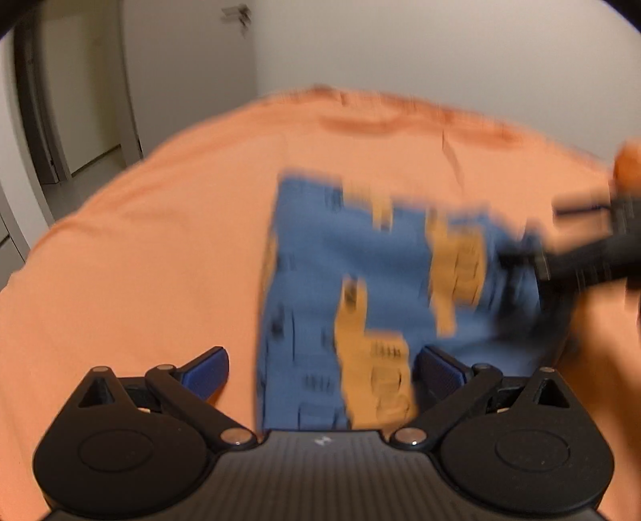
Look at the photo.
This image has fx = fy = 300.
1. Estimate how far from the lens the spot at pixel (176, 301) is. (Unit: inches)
It's 7.4 in away.
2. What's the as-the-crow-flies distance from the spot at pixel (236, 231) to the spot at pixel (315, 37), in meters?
Roughly 1.689 m in a straight line.
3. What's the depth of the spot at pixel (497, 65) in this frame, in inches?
I'd estimate 42.6 in.
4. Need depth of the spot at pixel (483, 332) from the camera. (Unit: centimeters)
Its depth is about 16.6 cm.
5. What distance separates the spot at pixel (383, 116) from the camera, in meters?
Looks like 0.566 m.
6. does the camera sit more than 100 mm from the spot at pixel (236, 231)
yes
